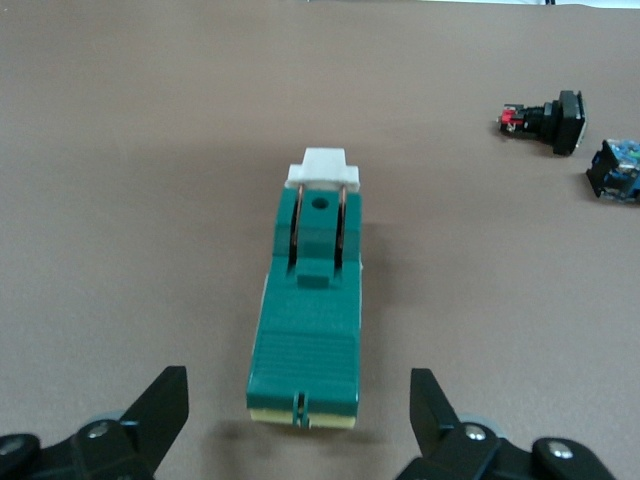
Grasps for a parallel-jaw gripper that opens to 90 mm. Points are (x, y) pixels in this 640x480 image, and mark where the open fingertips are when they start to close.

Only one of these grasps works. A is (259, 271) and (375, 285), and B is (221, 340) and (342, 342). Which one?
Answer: A

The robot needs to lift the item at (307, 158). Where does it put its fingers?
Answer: [[247, 277], [380, 283]]

